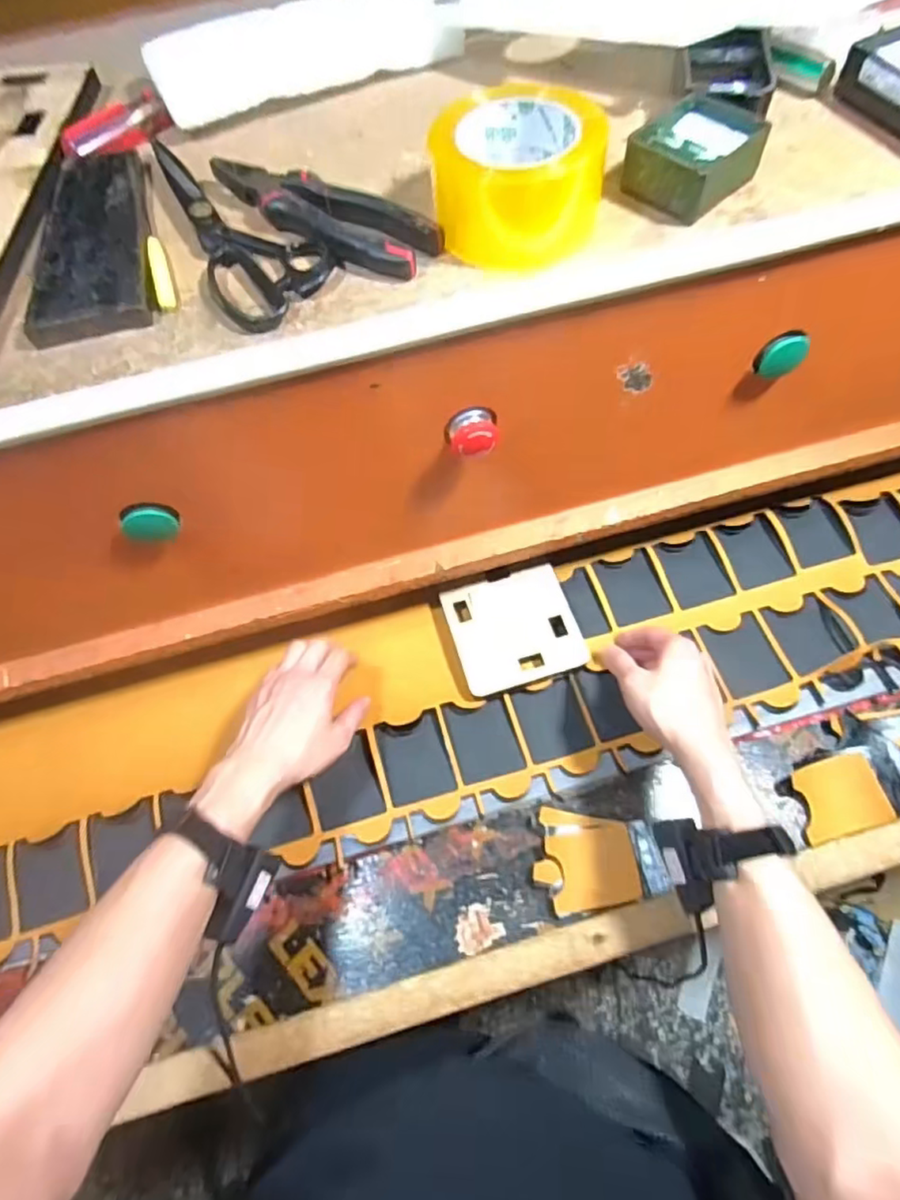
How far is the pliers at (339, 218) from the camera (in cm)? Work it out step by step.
Edge pixels: (212, 172), (442, 253)
Actual span parallel to the image plane: about 17.2 cm
Span in pixels = sqrt((442 - 212)^2 + (253 - 172)^2) = 244 px
Focal length: about 630 px
Distance = focal length * actual span / span in pixels = 630 * 17.2 / 244 = 44.4 cm
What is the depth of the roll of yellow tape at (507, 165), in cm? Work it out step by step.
Edge pixels: (518, 83), (518, 272)
Actual span parallel to the image plane: about 12.8 cm
Span in pixels = 272 - 83 = 189 px
Distance = focal length * actual span / span in pixels = 630 * 12.8 / 189 = 42.7 cm
